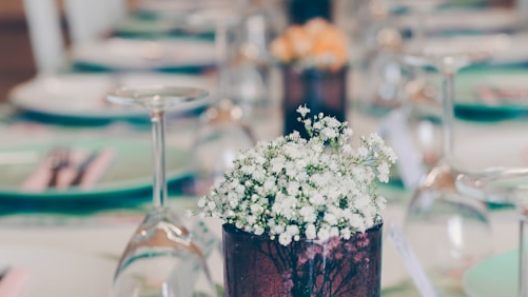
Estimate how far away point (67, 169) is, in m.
1.608
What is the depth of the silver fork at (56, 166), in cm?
166.0
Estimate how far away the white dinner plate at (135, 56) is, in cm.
260.0
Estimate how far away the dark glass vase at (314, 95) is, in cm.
165.8
